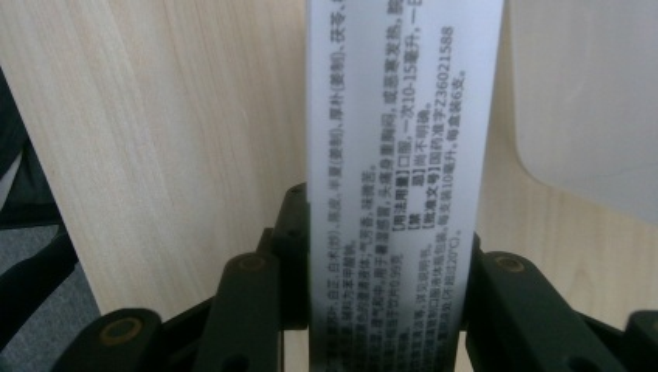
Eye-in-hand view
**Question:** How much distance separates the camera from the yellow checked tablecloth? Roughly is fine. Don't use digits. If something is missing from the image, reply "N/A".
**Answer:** N/A

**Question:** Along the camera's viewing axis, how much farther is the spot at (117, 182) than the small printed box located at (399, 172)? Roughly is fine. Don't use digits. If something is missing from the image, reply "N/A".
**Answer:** one hundred one millimetres

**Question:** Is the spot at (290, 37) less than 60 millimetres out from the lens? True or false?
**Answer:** false

